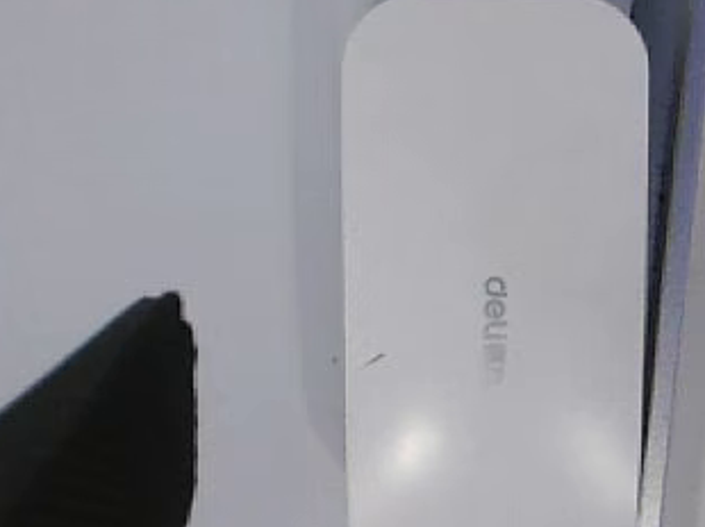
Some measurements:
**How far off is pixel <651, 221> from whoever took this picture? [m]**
~0.255 m

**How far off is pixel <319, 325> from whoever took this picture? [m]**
~0.273 m

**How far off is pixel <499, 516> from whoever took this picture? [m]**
~0.249 m

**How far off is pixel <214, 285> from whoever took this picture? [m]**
~0.273 m

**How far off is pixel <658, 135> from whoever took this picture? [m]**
~0.250 m

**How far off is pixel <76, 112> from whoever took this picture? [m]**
~0.265 m

